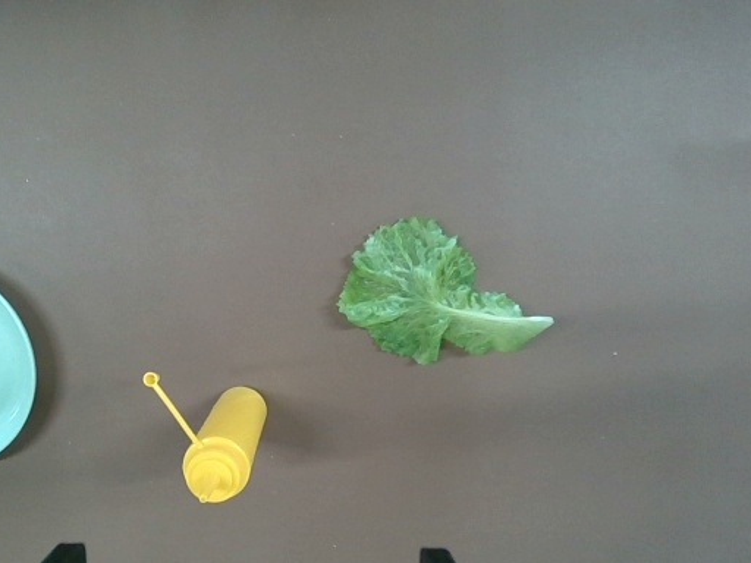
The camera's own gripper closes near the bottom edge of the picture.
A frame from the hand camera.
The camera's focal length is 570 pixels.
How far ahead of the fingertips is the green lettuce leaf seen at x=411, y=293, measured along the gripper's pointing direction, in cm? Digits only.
33.5
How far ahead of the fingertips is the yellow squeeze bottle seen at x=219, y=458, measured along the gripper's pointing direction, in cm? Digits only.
21.9
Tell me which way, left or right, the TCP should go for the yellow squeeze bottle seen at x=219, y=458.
left
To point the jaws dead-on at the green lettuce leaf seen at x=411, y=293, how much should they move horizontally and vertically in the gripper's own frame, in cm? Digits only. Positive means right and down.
+11.4, -7.3
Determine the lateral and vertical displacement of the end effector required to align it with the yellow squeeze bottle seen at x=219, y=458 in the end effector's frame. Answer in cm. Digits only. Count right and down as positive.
-3.9, +3.6
